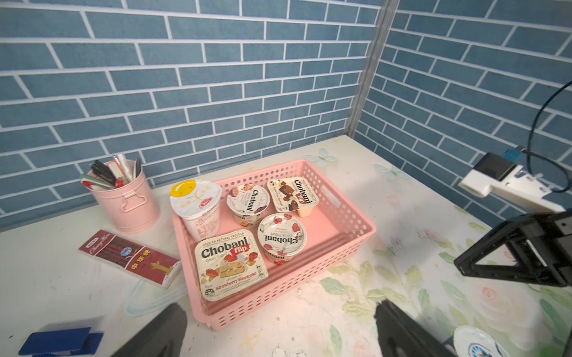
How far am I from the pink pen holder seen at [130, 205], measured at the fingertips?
414 mm
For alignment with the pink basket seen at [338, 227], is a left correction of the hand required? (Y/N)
N
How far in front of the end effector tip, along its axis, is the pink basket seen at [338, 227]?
314 mm
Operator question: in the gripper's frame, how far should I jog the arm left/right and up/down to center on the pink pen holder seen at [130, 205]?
left by 290 mm and down by 110 mm
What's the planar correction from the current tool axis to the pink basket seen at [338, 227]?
right by 137 mm and down by 191 mm
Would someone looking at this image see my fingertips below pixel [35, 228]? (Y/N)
Y
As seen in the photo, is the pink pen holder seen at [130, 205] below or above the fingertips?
above
